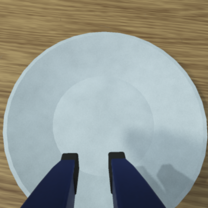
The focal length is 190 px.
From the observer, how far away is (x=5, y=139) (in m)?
0.143

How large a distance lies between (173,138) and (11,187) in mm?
141

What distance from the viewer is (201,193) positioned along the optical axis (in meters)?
0.159

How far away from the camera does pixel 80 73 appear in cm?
17.9

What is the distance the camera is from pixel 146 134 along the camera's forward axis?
0.167m

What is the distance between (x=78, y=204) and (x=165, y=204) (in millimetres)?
62

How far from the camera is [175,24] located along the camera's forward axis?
20.6 cm

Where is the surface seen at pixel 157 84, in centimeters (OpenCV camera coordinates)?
(4.8, -1.8, 17.3)

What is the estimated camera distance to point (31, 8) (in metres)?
0.208

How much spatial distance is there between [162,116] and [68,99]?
0.086 m

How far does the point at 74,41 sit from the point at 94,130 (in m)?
0.082

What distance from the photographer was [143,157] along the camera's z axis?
16.1 centimetres

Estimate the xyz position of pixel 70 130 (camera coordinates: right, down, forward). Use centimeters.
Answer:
(-2.9, 2.3, 16.6)

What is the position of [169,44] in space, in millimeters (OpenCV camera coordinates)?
(67, -61, 198)

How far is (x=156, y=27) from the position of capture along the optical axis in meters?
0.204

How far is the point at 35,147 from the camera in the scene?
15.3cm

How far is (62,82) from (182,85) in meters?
0.106
